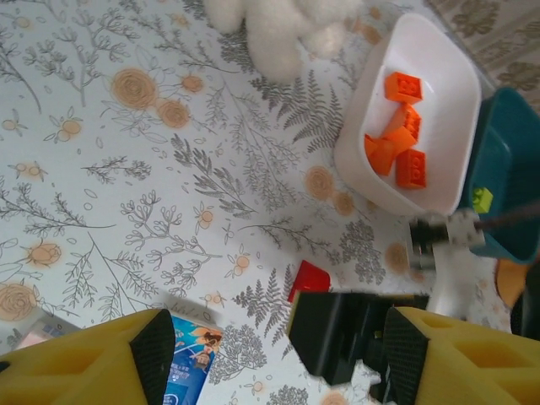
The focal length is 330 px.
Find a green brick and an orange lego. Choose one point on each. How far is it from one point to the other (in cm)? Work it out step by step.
Green brick: at (483, 197), depth ≈ 46.4 cm
Orange lego: at (402, 88), depth ≈ 43.4 cm
Offset across the image ≈ 19.4 cm
Depth offset = 46.4 - 43.4 = 3.0 cm
Total distance = √(offset across the image² + depth offset²) = √(19.4² + 3.0²) = 19.6 cm
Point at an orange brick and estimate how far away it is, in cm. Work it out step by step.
Pixel: (411, 160)
Edge pixels: (411, 149), (411, 188)
Span in the image = 188 - 149 = 39 px
Actual span ≈ 5.1 cm
Distance from the camera = focal length · actual span / span in the image = 330 · 5.1 / 39 = 43.2 cm
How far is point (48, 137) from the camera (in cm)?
26.9
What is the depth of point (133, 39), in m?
0.31
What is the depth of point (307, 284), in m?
0.35
